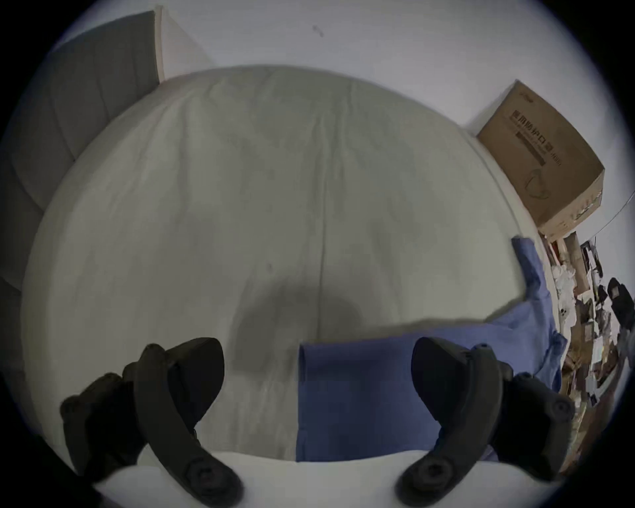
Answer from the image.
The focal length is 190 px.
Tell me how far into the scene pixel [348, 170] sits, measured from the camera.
The depth is 18.7 cm.
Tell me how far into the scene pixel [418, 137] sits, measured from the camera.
The depth is 29.4 cm.
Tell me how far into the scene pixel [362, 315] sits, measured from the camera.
The depth is 12.3 cm.
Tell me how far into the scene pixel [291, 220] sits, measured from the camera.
The depth is 14.4 cm.
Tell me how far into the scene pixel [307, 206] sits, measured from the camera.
The depth is 15.4 cm.
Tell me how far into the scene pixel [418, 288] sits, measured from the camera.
The depth is 14.2 cm.
